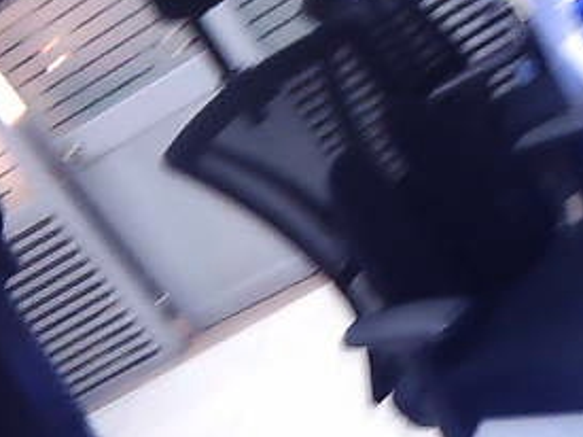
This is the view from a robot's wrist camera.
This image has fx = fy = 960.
Question: Range to the spot at (448, 105)?
[A] 349 cm [B] 658 cm [C] 185 cm
Answer: C

Question: Range to the spot at (518, 145)?
[A] 104 cm [B] 299 cm [C] 176 cm [D] 61 cm
Answer: C

Question: Range to the spot at (336, 119)?
[A] 181 cm [B] 107 cm
Answer: A

Question: Range to the spot at (81, 26)?
[A] 353 cm [B] 529 cm
Answer: A

Question: Range to the spot at (346, 88)?
[A] 266 cm [B] 185 cm [C] 129 cm [D] 90 cm
Answer: B

